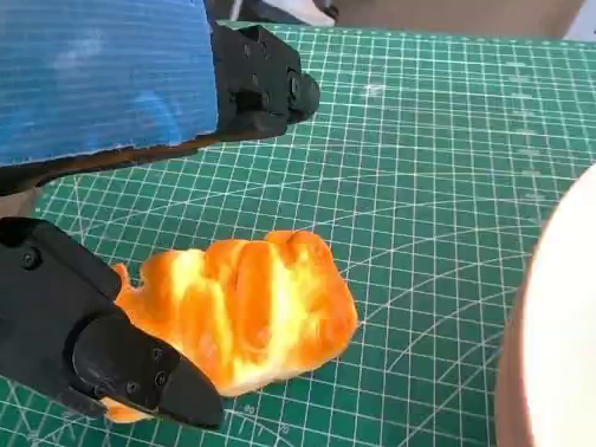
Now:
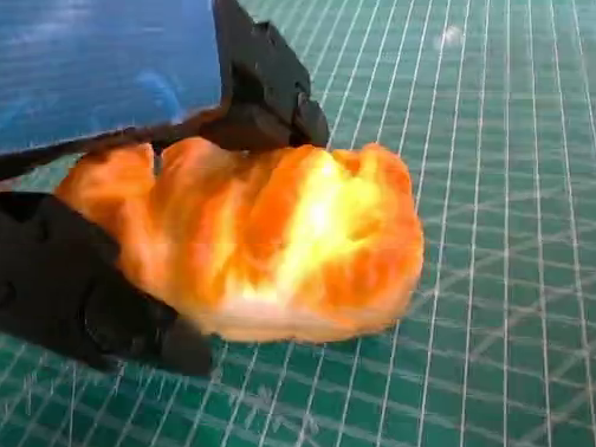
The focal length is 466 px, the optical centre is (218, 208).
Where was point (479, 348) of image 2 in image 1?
[393, 364]
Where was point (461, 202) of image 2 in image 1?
[382, 248]
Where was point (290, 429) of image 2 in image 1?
[270, 433]
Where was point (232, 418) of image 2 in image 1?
[228, 430]
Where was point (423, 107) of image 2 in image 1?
[353, 158]
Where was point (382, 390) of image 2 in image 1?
[330, 401]
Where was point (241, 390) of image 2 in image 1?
[232, 409]
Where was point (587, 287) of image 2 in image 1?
[462, 314]
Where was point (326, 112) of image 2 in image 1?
[277, 164]
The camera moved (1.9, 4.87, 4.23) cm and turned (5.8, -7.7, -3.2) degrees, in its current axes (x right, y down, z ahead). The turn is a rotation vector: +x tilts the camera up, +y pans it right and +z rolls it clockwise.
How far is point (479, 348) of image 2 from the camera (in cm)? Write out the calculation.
Match in image 1: (393, 364)
Lens distortion: small
Corrected for the turn = (393, 364) rotated by (-5.8, 7.7, 3.2) degrees = (467, 443)
Disparity in y = 443 - 348 = 95 px
Pixels from centre = 443 - 208 = 235 px
Depth = (focal length * move down - pixels from centre * move ahead) / disparity = (466 * 4.87 - 235 * 4.23) / 95 = (2269.42 - 994.05) / 95 = 1275.37 / 95 = 13.4 cm
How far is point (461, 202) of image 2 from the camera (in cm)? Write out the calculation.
Match in image 1: (382, 248)
Lens distortion: small
Corrected for the turn = (382, 248) rotated by (-5.8, 7.7, 3.2) degrees = (455, 312)
Disparity in y = 312 - 202 = 110 px
Pixels from centre = 312 - 208 = 104 px
Depth = (focal length * move down - pixels from centre * move ahead) / disparity = (466 * 4.87 - 104 * 4.23) / 110 = (2269.42 - 439.92) / 110 = 1829.5 / 110 = 16.6 cm
